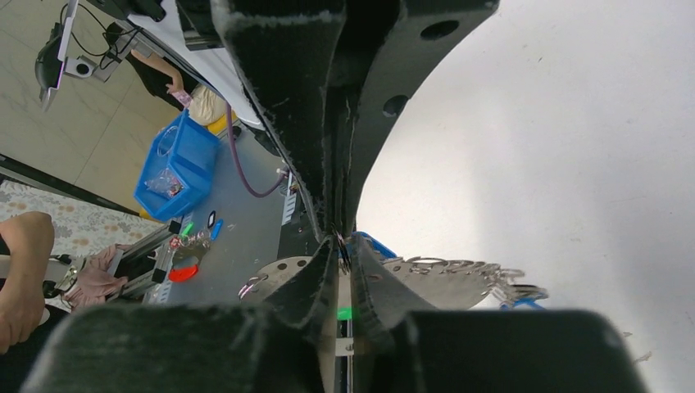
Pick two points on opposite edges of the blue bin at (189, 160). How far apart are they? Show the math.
Physical size ≈ 24.4 cm
Edge pixels: (144, 208), (210, 133)
Size in the image = √((210 - 144)² + (208 - 133)²) = 100 px
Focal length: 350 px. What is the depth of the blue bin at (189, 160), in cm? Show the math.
Distance from the camera = focal length × physical size / size in the image = 350 × 24.4 / 100 = 85.4 cm
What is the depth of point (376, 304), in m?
0.076
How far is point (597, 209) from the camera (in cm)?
29.6
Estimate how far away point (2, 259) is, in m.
0.715
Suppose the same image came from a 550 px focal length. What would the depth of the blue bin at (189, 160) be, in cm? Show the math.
Distance from the camera = focal length × physical size / size in the image = 550 × 24.4 / 100 = 134.2 cm
